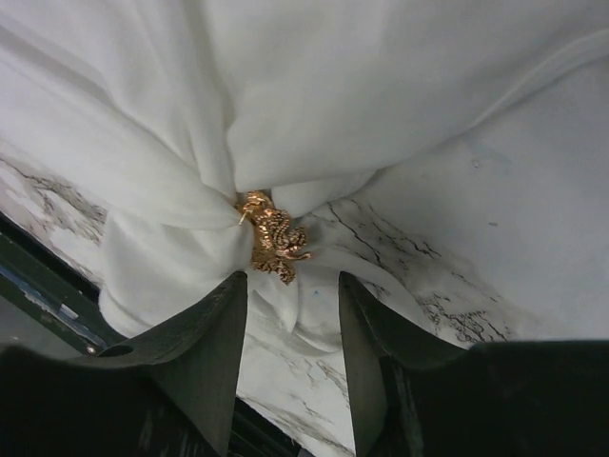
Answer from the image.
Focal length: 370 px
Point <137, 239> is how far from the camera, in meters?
0.141m
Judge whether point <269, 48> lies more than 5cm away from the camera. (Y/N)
Y
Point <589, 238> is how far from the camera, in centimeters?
10.2cm
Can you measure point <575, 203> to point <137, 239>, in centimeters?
14.3cm
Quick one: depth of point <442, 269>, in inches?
5.1in
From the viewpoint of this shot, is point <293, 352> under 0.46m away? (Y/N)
Y
